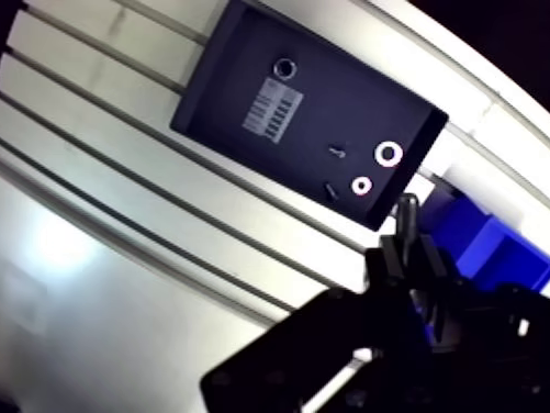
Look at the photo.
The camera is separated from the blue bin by 42.7 cm.
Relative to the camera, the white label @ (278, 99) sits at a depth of 35.9 cm.
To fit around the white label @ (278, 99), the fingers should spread 3.6 cm.
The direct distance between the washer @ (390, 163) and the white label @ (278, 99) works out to 11.6 cm.
